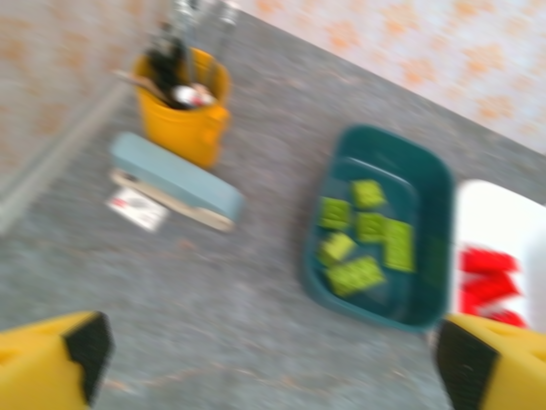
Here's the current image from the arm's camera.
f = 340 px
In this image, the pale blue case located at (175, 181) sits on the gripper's left.
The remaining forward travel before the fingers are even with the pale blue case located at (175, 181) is 10.1 inches.
